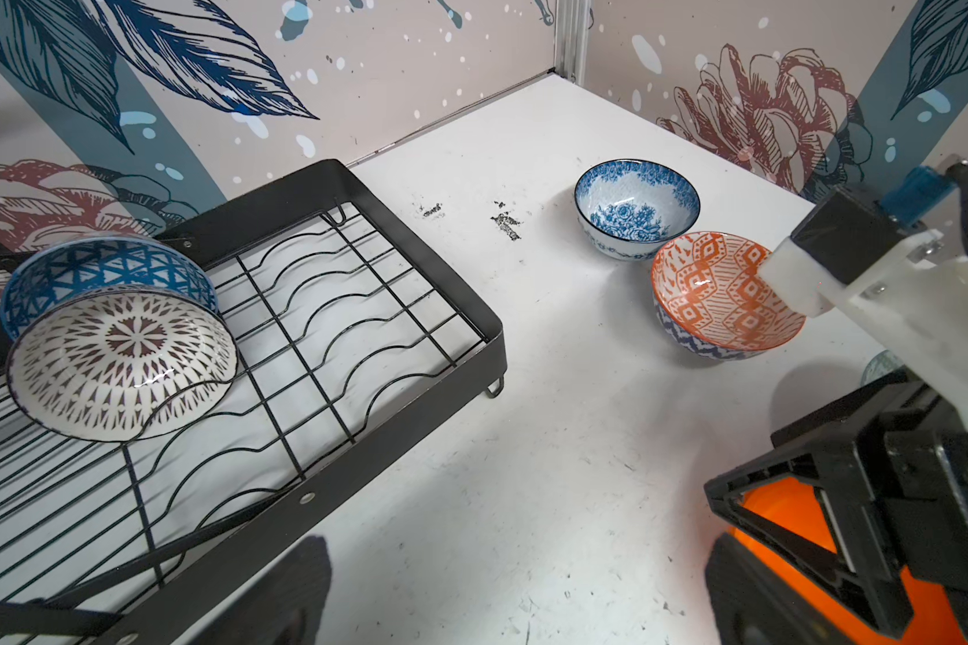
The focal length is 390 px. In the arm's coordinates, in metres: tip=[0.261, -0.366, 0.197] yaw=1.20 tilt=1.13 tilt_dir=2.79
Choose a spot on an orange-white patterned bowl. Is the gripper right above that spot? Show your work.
Orange-white patterned bowl: pixel (722, 314)
Spot straight below the gripper: (517, 615)
Error right in the picture ≈ 0.187 m
Error up in the picture ≈ 0.206 m
Picture right, in the arm's axes = (cos(yaw), sin(yaw)) = (cos(1.20), sin(1.20)) = (0.362, 0.932)
Picture up, in the arm's axes = (-sin(yaw), cos(yaw)) = (-0.932, 0.362)
Move = error right × picture right + error up × picture up = 0.187 × (0.362, 0.932) + 0.206 × (-0.932, 0.362) = (-0.124, 0.249) m
New position = tip + move = (0.261, -0.366) + (-0.124, 0.249) = (0.137, -0.117) m
Distance to move = √((-0.124)² + 0.249²) = 0.278 m
Lined up (within 0.02 m)? 0.278 ≥ 0.02, so no
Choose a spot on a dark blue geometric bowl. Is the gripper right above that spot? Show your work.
Dark blue geometric bowl: pixel (94, 263)
Spot straight below the gripper: (517, 615)
Error right in the picture ≈ -0.286 m
Error up in the picture ≈ 0.181 m
Picture right, in the arm's axes = (cos(yaw), sin(yaw)) = (cos(1.20), sin(1.20)) = (0.362, 0.932)
Picture up, in the arm's axes = (-sin(yaw), cos(yaw)) = (-0.932, 0.362)
Move = error right × picture right + error up × picture up = -0.286 × (0.362, 0.932) + 0.181 × (-0.932, 0.362) = (-0.272, -0.201) m
New position = tip + move = (0.261, -0.366) + (-0.272, -0.201) = (-0.011, -0.567) m
Distance to move = √((-0.272)² + (-0.201)²) = 0.338 m
Lined up (within 0.02 m)? 0.338 ≥ 0.02, so no
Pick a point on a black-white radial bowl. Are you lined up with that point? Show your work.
Black-white radial bowl: pixel (124, 362)
Spot straight below the gripper: (517, 615)
Error right in the picture ≈ -0.299 m
Error up in the picture ≈ 0.149 m
Picture right, in the arm's axes = (cos(yaw), sin(yaw)) = (cos(1.20), sin(1.20)) = (0.362, 0.932)
Picture up, in the arm's axes = (-sin(yaw), cos(yaw)) = (-0.932, 0.362)
Move = error right × picture right + error up × picture up = -0.299 × (0.362, 0.932) + 0.149 × (-0.932, 0.362) = (-0.247, -0.225) m
New position = tip + move = (0.261, -0.366) + (-0.247, -0.225) = (0.014, -0.591) m
Distance to move = √((-0.247)² + (-0.225)²) = 0.334 m
Lined up (within 0.02 m)? 0.334 ≥ 0.02, so no
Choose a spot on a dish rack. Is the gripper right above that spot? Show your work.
Dish rack: pixel (113, 538)
Spot straight below the gripper: (517, 615)
Error right in the picture ≈ -0.261 m
Error up in the picture ≈ 0.038 m
Picture right, in the arm's axes = (cos(yaw), sin(yaw)) = (cos(1.20), sin(1.20)) = (0.362, 0.932)
Picture up, in the arm's axes = (-sin(yaw), cos(yaw)) = (-0.932, 0.362)
Move = error right × picture right + error up × picture up = -0.261 × (0.362, 0.932) + 0.038 × (-0.932, 0.362) = (-0.130, -0.229) m
New position = tip + move = (0.261, -0.366) + (-0.130, -0.229) = (0.131, -0.595) m
Distance to move = √((-0.130)² + (-0.229)²) = 0.263 m
Lined up (within 0.02 m)? 0.263 ≥ 0.02, so no
